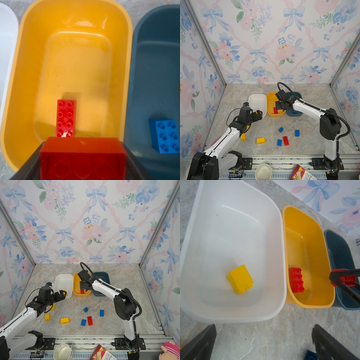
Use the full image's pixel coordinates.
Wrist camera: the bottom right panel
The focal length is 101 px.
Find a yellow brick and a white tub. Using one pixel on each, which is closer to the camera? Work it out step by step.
Yellow brick: pixel (240, 279), depth ≈ 18.3 cm
White tub: pixel (181, 276), depth ≈ 11.8 cm
Depths: 11.8 < 18.3
Closer: white tub
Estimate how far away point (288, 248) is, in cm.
31.3
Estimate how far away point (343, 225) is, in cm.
58.7
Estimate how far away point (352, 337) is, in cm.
36.4
